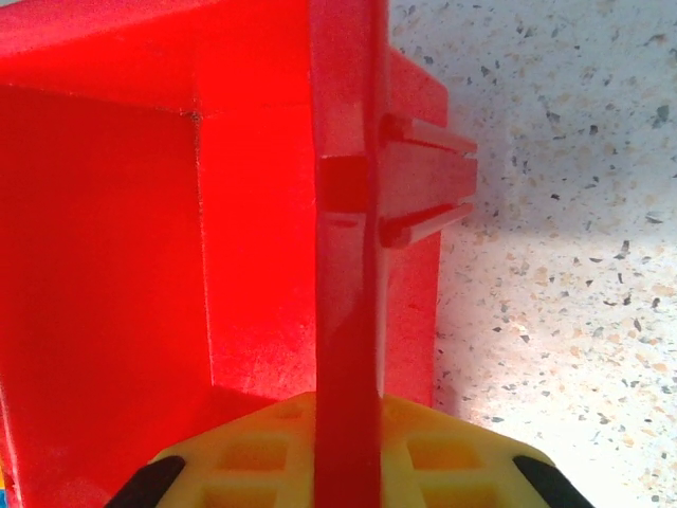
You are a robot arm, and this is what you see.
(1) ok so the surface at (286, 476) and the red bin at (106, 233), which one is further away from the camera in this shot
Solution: The red bin at (106, 233)
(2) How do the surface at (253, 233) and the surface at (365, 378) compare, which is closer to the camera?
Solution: The surface at (365, 378)
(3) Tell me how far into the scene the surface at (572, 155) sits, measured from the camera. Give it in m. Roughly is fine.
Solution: 0.11 m
